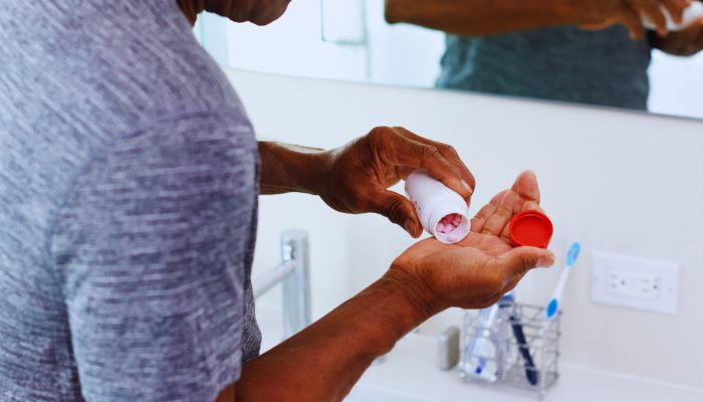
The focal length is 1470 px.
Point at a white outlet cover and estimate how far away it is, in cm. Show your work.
Pixel: (635, 273)
Edges: (591, 272), (678, 290)
Apparent size = √((678 - 591)² + (290 - 272)²) = 89 px
True size ≈ 10.5 cm
Depth = focal length · true size / apparent size = 1470 · 10.5 / 89 = 173.4 cm
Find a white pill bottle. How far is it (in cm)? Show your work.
Pixel: (438, 207)
Edges: (410, 174), (463, 237)
Apparent size = √((463 - 410)² + (237 - 174)²) = 82 px
True size ≈ 7.7 cm
Depth = focal length · true size / apparent size = 1470 · 7.7 / 82 = 138.0 cm
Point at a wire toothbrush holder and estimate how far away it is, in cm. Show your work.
Pixel: (511, 347)
Edges: (462, 339), (558, 354)
Apparent size = √((558 - 462)² + (354 - 339)²) = 97 px
True size ≈ 11.7 cm
Depth = focal length · true size / apparent size = 1470 · 11.7 / 97 = 177.3 cm
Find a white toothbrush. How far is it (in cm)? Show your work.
Pixel: (562, 281)
Edges: (547, 319), (576, 242)
Apparent size = √((576 - 547)² + (319 - 242)²) = 82 px
True size ≈ 9.6 cm
Depth = focal length · true size / apparent size = 1470 · 9.6 / 82 = 172.1 cm
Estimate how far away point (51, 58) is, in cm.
111.8
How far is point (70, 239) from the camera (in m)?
1.101
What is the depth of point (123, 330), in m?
1.116
